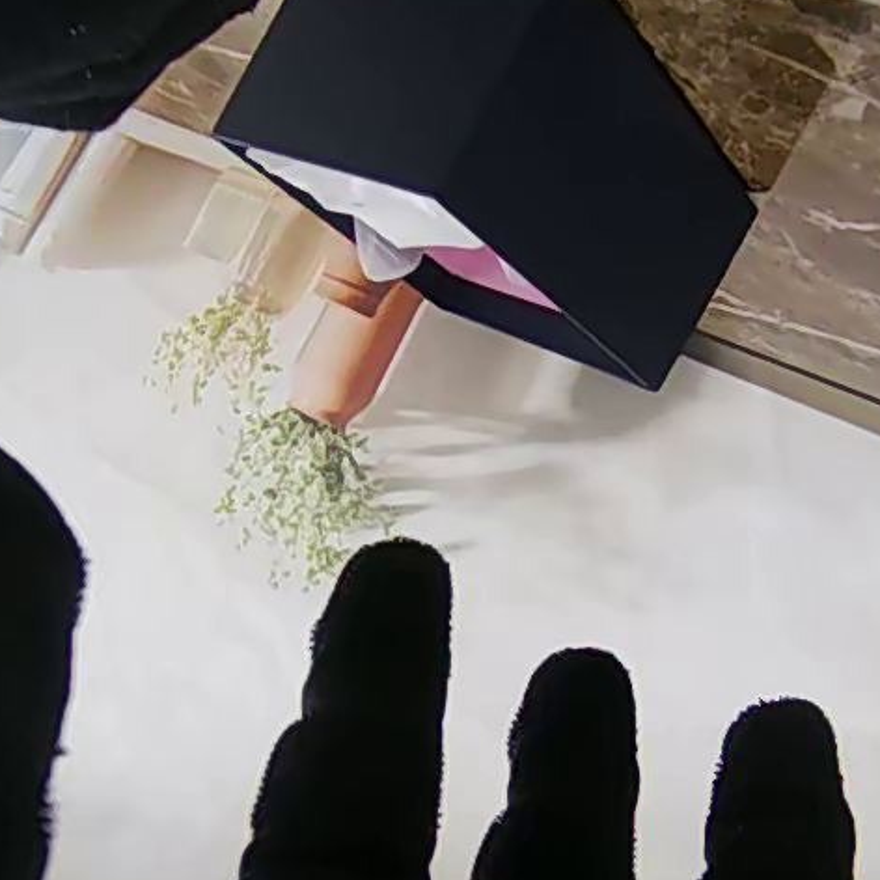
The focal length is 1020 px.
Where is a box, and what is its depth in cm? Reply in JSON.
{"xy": [495, 138], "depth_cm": 27.4}
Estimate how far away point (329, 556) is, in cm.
76.6
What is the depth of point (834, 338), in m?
0.468
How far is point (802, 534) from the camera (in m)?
0.612
